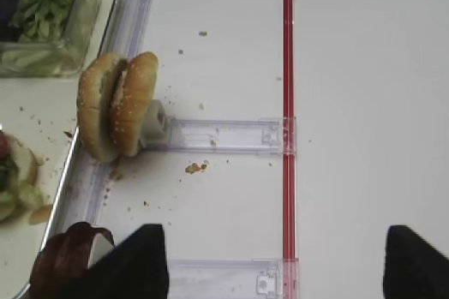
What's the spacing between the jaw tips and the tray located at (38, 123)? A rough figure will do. approximately 35 cm
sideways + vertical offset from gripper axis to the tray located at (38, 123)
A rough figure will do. 22 cm left, 5 cm down
